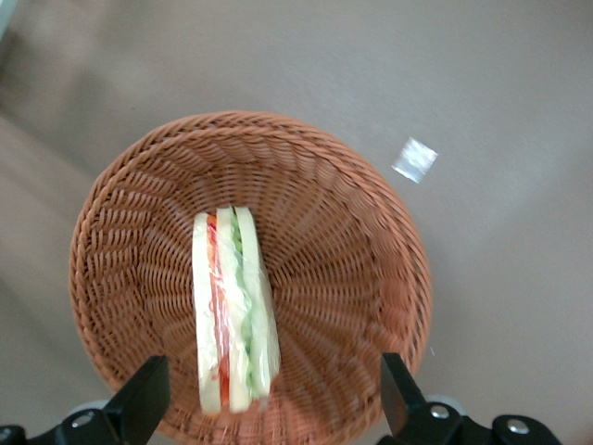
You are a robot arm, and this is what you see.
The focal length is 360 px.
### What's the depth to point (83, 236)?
28.6 cm

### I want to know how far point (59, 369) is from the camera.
38.1 cm

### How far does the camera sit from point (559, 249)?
30.7 cm

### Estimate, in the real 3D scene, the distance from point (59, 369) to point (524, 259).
47.5 cm

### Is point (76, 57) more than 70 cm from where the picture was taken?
no

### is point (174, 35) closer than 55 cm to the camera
yes

